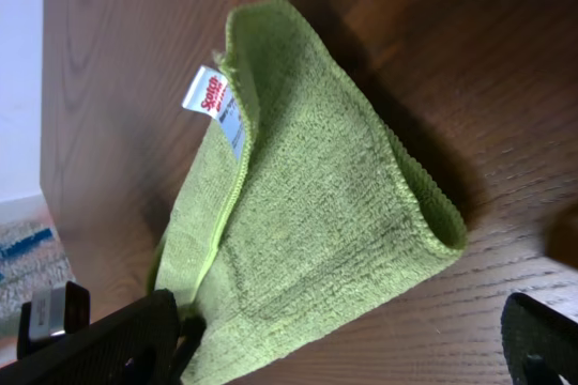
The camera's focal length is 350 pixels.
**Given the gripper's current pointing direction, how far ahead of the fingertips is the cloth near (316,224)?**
0.061 m

